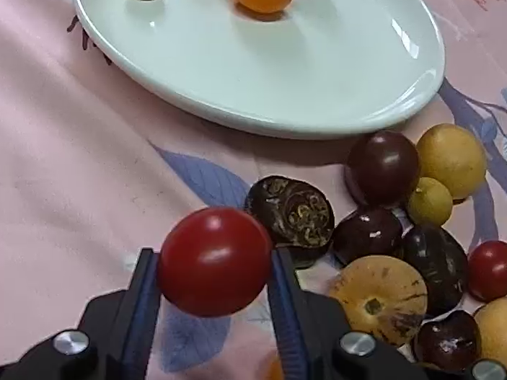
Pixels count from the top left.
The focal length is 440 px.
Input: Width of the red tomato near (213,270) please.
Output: 0.029 meters.
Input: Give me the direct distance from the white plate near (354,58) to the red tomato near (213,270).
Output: 0.223 meters.
